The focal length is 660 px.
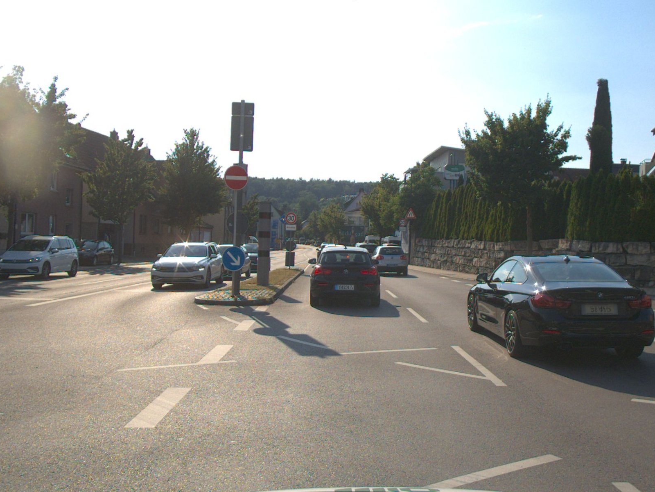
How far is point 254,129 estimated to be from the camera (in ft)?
58.5

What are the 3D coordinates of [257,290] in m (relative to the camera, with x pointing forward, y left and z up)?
(19.35, 2.04, -1.22)

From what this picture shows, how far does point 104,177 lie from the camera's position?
4373 cm

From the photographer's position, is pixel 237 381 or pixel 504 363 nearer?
pixel 237 381

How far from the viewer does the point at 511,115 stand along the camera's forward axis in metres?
28.9

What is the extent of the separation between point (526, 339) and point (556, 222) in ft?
80.2

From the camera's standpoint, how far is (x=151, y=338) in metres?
10.6

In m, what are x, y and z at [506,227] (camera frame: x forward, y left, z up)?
(33.84, -9.23, 0.89)

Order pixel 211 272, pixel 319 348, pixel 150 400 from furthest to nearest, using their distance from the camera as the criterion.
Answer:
pixel 211 272
pixel 319 348
pixel 150 400

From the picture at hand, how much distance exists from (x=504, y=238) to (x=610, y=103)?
905 inches

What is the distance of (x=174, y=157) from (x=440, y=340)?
54494 millimetres

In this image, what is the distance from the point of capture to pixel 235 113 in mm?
17411

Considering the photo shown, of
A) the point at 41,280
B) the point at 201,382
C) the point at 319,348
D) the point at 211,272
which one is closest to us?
the point at 201,382

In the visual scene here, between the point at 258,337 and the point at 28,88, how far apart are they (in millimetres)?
25456

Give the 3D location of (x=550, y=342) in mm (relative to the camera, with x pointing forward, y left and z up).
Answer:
(8078, -2757, -1131)

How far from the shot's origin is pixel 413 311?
15.1 meters

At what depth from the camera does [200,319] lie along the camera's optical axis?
1334 centimetres

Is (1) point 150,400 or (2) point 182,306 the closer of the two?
(1) point 150,400

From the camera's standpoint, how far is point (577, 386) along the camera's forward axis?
24.2ft

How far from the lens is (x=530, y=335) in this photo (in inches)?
336

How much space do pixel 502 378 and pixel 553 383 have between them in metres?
0.57

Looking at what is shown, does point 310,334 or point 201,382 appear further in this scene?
point 310,334

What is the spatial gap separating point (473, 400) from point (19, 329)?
8.41 m
